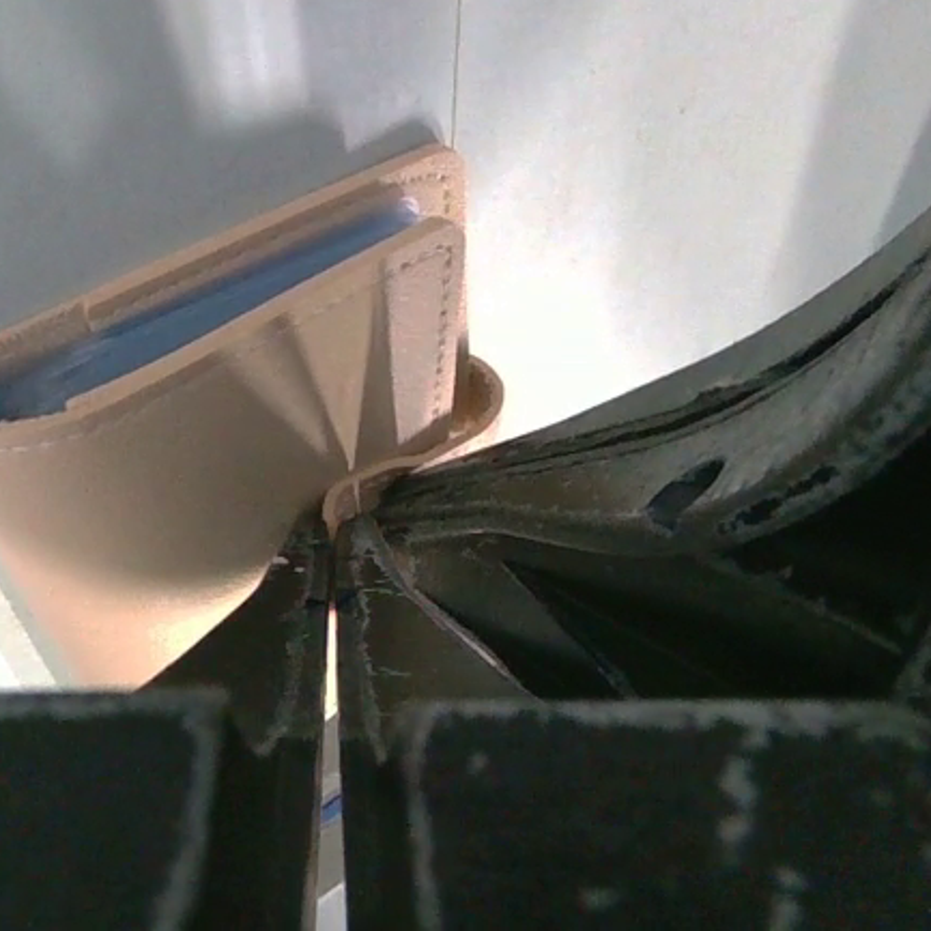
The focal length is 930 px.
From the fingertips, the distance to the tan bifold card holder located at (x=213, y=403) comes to 37 millimetres.
